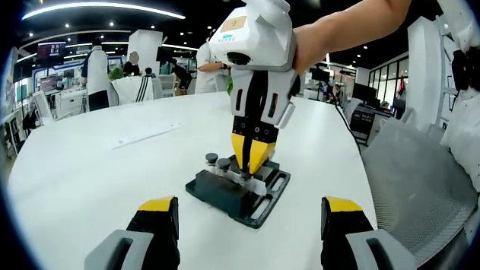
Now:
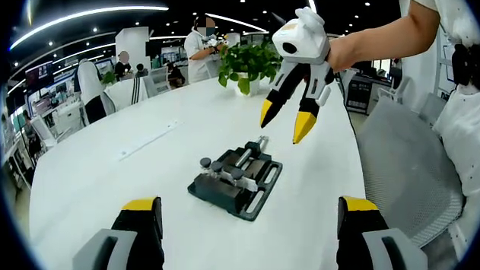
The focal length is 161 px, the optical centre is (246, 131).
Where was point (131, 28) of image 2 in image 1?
[146, 30]
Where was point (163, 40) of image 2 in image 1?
[174, 49]
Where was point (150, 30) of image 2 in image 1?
[164, 37]
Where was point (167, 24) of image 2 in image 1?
[181, 34]
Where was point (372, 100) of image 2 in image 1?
[373, 131]
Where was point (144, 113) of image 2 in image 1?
[148, 110]
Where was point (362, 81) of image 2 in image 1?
[365, 112]
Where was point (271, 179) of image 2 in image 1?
[279, 187]
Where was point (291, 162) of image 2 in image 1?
[298, 173]
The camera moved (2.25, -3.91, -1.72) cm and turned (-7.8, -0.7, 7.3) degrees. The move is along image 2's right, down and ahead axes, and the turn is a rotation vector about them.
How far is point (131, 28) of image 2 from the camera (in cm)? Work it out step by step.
In image 1: (146, 30)
Lens distortion: too large to triangulate
Estimated depth ≈ 300.3 cm
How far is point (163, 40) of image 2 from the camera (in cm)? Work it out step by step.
In image 1: (174, 49)
Lens distortion: too large to triangulate
Estimated depth ≈ 437.4 cm
